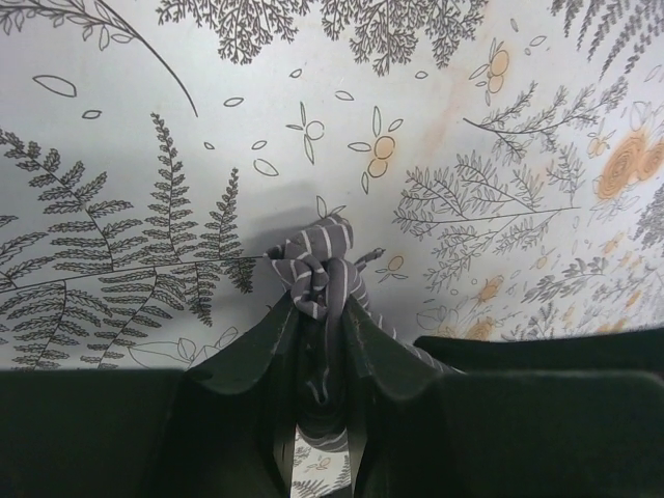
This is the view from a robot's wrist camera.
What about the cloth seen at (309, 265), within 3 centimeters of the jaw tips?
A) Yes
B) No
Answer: A)
